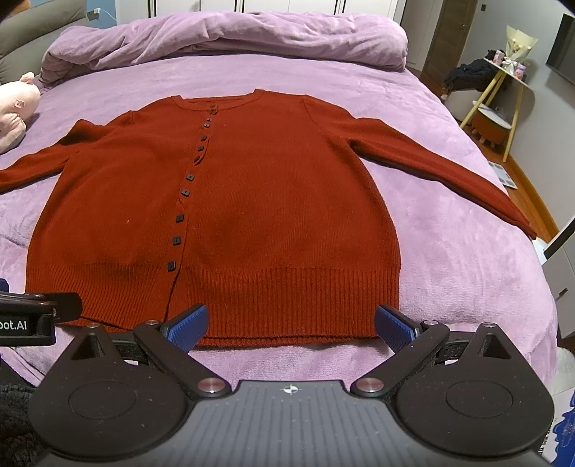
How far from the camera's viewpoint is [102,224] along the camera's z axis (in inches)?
10.71

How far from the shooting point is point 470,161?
449mm

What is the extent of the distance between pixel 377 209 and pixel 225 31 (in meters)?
0.86

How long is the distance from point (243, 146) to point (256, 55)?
61.8 cm

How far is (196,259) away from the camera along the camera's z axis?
264 mm

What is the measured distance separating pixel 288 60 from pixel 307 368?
87.9 cm

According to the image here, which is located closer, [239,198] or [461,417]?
[461,417]

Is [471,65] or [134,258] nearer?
[134,258]

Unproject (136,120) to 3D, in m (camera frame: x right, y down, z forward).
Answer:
(-0.316, -0.252, 0.439)

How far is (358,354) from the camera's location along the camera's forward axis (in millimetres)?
232

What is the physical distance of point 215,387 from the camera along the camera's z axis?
5.5 centimetres

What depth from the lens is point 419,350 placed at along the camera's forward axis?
0.231 ft

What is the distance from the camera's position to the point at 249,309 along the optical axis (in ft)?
0.81

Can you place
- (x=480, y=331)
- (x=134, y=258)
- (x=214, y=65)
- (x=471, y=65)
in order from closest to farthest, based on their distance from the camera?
(x=480, y=331)
(x=134, y=258)
(x=214, y=65)
(x=471, y=65)

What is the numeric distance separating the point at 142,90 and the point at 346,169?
22.99 inches

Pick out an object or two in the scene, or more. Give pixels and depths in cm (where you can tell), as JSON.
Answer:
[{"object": "bunched purple duvet", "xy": [223, 40], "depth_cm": 73.4}, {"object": "yellow-legged side table", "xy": [516, 121]}]

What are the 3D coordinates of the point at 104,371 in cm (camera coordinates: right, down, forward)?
(-4.9, 3.4, 5.2)

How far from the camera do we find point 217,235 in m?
0.28
